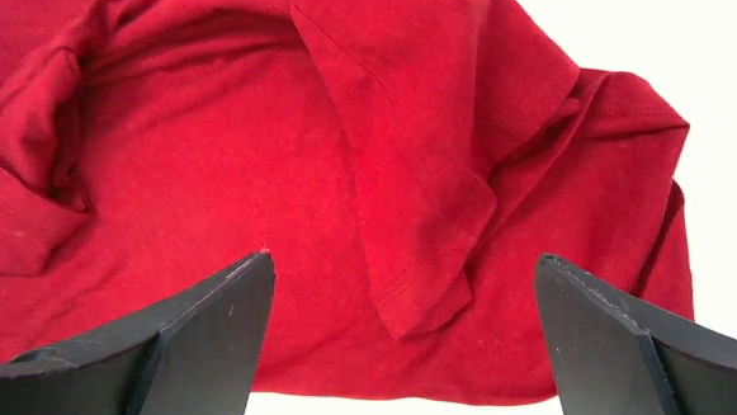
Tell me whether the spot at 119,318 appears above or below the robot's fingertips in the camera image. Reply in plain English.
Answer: In the camera image, the spot at 119,318 is below the robot's fingertips.
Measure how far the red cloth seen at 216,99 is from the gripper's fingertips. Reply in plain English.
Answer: The distance from the fingertips to the red cloth seen at 216,99 is 21 centimeters.
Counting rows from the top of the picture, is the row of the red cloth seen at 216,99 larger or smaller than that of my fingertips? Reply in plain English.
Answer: The row number is smaller for the red cloth seen at 216,99.
